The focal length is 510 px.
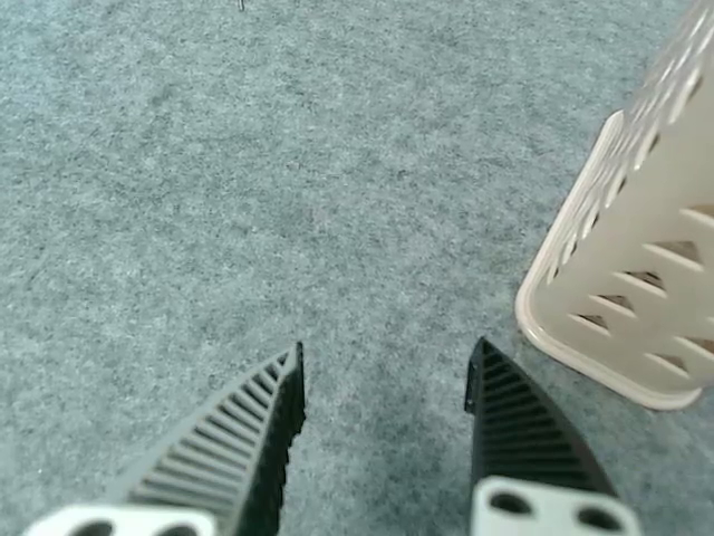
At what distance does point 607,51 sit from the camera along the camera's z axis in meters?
0.20

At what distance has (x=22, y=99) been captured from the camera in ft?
0.58

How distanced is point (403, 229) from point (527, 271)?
0.04 meters

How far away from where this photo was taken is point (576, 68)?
7.67 inches

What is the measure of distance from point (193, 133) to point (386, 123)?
0.07m

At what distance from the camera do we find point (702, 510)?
0.14 meters

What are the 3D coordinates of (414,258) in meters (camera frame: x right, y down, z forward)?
(0.022, -0.001, 0.161)

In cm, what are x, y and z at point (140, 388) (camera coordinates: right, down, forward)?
(-5.8, 3.5, 14.4)

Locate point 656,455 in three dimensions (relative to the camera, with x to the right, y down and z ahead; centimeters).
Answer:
(8.8, 5.4, 14.3)

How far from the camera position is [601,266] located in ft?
0.38

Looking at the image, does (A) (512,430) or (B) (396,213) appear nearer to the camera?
(A) (512,430)

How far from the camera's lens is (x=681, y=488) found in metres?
0.14

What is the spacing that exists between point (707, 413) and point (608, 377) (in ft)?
0.11

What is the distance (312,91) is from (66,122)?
8.5 centimetres

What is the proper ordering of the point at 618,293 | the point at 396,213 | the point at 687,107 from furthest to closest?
the point at 396,213 → the point at 618,293 → the point at 687,107

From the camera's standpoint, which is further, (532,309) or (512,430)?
(532,309)

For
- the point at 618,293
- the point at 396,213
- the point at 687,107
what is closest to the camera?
the point at 687,107

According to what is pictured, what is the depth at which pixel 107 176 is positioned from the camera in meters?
0.17

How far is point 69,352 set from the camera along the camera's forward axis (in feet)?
0.48

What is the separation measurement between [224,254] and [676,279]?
0.12 metres

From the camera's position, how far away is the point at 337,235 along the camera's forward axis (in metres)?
0.16

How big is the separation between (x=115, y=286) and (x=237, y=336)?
0.133 feet

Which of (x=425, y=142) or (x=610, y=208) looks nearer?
(x=610, y=208)
